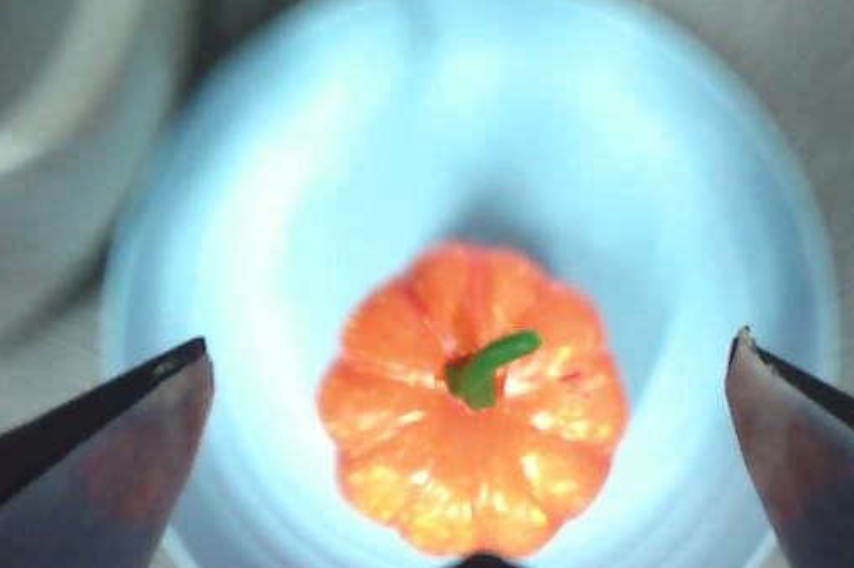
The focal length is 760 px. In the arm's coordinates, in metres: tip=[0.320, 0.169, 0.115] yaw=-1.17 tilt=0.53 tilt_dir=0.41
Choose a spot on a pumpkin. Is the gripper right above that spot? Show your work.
Pumpkin: pixel (476, 403)
Spot straight below the gripper: (470, 352)
Gap right in the image ≈ 0.001 m
Gap up in the image ≈ -0.012 m
Image right, in the arm's axes = (cos(yaw), sin(yaw)) = (cos(-1.17), sin(-1.17)) = (0.390, -0.921)
Image up, in the arm's axes = (-sin(yaw), cos(yaw)) = (0.921, 0.390)
Move = gap right * image right + gap up * image up = 0.001 * (0.390, -0.921) + (-0.012) * (0.921, 0.390) = (-0.011, -0.006) m
Goal = tip + move = (0.320, 0.169) + (-0.011, -0.006) = (0.309, 0.163) m
Length of the move = sqrt((-0.011)^2 + (-0.006)^2) = 0.013 m
Lined up (within 0.02 m)? 0.013 < 0.02, so yes
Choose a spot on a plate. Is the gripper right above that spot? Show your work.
Plate: pixel (479, 102)
Spot straight below the gripper: (470, 352)
Gap right in the image ≈ 0.002 m
Gap up in the image ≈ 0.076 m
Image right, in the arm's axes = (cos(yaw), sin(yaw)) = (cos(-1.17), sin(-1.17)) = (0.390, -0.921)
Image up, in the arm's axes = (-sin(yaw), cos(yaw)) = (0.921, 0.390)
Move = gap right * image right + gap up * image up = 0.002 * (0.390, -0.921) + 0.076 * (0.921, 0.390) = (0.071, 0.028) m
Goal = tip + move = (0.320, 0.169) + (0.071, 0.028) = (0.391, 0.197) m
Length of the move = sqrt(0.071^2 + 0.028^2) = 0.076 m
Lined up (within 0.02 m)? 0.076 >= 0.02, so no
